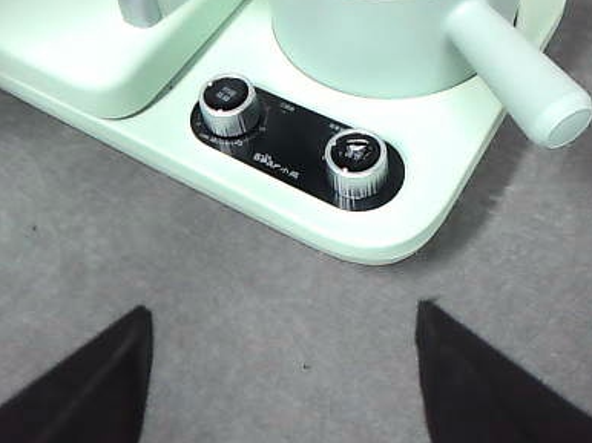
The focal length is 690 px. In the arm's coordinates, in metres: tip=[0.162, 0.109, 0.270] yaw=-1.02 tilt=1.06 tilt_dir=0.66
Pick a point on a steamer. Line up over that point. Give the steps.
Steamer: pixel (382, 28)
Spot straight below the gripper: below the image
Offset right in the image ≈ 0.029 m
Offset up in the image ≈ 0.221 m
Image right, in the arm's axes = (cos(yaw), sin(yaw)) = (cos(-1.02), sin(-1.02)) = (0.523, -0.852)
Image up, in the arm's axes = (-sin(yaw), cos(yaw)) = (0.852, 0.523)
Move = offset right × image right + offset up × image up = 0.029 × (0.523, -0.852) + 0.221 × (0.852, 0.523) = (0.203, 0.091) m
New position = tip + move = (0.162, 0.109) + (0.203, 0.091) = (0.365, 0.200) m
Length of the move = √(0.203² + 0.091²) = 0.222 m
Already lined up (within 0.02 m)? 0.222 ≥ 0.02, so no
